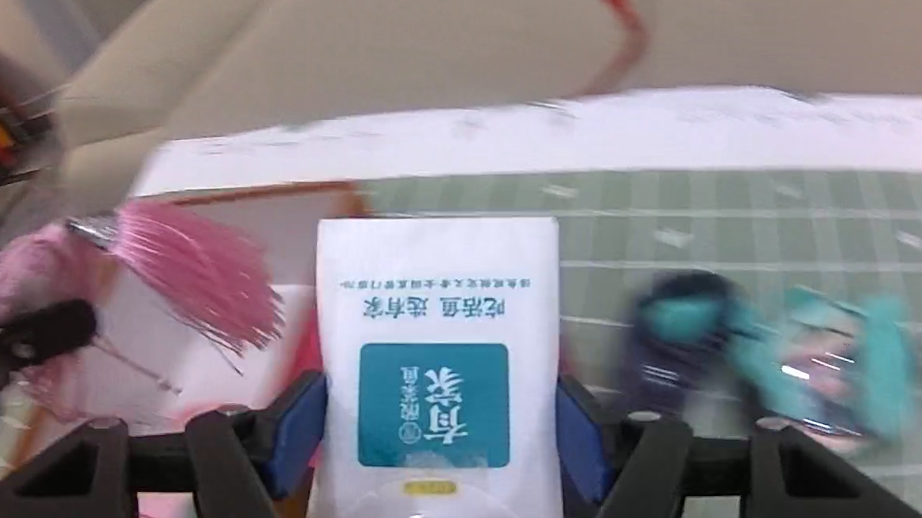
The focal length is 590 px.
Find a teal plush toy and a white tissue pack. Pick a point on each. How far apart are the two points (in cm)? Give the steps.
Teal plush toy: at (836, 359), depth ≈ 28.3 cm
White tissue pack: at (438, 355), depth ≈ 12.5 cm
Offset across the image ≈ 23.3 cm
Depth offset = 28.3 - 12.5 = 15.8 cm
Total distance = √(offset across the image² + depth offset²) = √(23.3² + 15.8²) = 28.2 cm
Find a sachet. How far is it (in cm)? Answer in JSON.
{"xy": [28, 281], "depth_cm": 17.4}
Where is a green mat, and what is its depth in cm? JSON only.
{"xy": [844, 221], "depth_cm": 36.7}
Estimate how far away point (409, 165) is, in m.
0.566
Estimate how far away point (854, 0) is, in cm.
50.6
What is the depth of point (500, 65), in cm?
63.7
